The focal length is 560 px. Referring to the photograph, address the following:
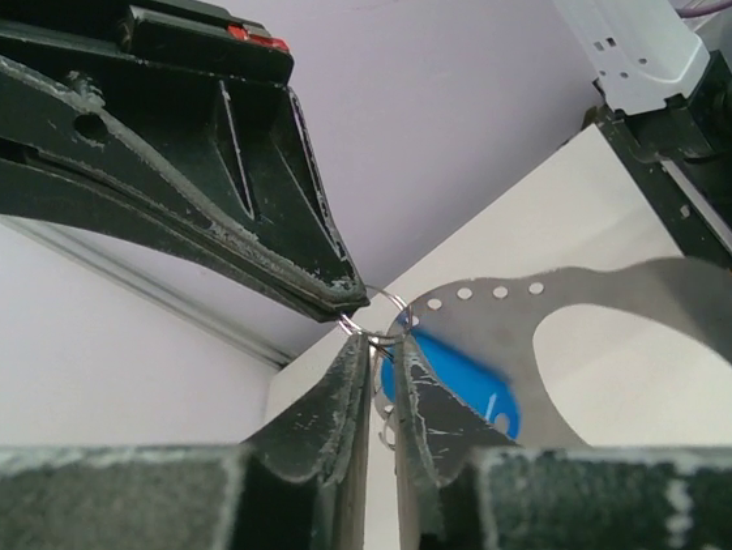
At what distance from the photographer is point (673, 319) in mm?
489

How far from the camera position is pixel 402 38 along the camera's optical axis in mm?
723

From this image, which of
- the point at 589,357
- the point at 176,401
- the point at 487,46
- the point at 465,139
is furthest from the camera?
the point at 176,401

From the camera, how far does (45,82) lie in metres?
0.139

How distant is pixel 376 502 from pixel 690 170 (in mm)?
487

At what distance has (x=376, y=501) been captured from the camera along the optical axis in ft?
2.163

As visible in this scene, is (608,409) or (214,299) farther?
(214,299)

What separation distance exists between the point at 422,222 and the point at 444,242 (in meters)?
0.076

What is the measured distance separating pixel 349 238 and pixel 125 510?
901mm

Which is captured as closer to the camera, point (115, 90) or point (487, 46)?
point (115, 90)

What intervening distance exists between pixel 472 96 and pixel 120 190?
691 millimetres

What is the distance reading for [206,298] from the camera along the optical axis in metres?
1.013

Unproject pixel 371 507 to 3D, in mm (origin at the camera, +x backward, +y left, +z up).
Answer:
(-661, -7, -275)

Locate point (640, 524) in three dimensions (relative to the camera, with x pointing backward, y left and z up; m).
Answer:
(-0.031, -0.015, -0.014)

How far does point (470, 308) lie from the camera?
0.717 meters

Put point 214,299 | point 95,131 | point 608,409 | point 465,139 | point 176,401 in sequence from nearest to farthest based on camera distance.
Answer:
1. point 95,131
2. point 608,409
3. point 465,139
4. point 176,401
5. point 214,299

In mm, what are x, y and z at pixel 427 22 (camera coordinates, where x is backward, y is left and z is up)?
(-710, -79, 320)

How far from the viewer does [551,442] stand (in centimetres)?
52.0

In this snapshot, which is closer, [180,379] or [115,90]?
[115,90]

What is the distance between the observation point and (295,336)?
42.28 inches

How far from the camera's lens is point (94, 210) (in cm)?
16.0

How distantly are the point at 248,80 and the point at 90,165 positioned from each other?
5.7 cm

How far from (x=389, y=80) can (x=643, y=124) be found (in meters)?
0.396
